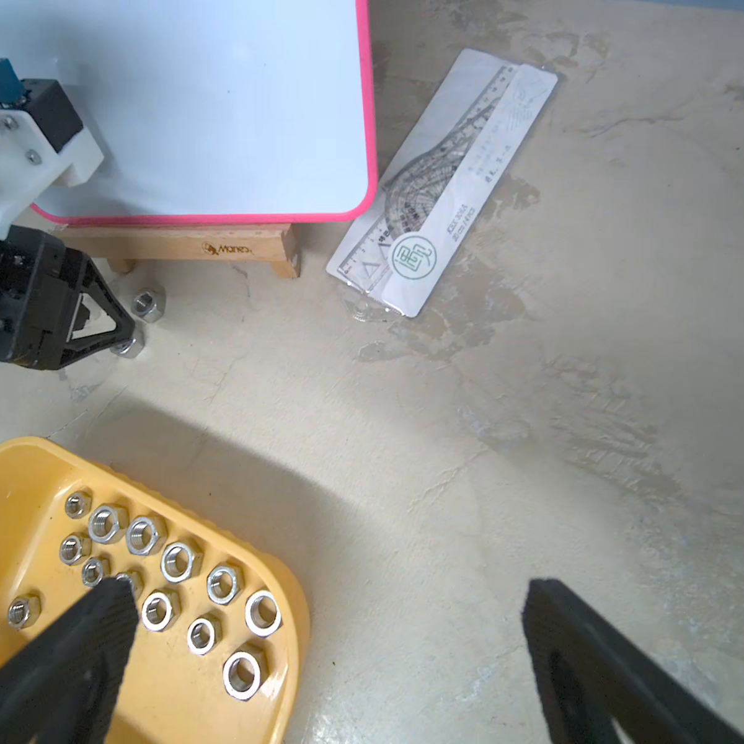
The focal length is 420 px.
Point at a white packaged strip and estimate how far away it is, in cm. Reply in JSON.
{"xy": [400, 243], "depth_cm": 31.1}
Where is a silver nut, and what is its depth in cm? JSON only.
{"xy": [226, 575], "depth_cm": 28.2}
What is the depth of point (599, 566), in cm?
23.6
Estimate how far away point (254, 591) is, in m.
0.28
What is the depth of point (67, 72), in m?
0.25
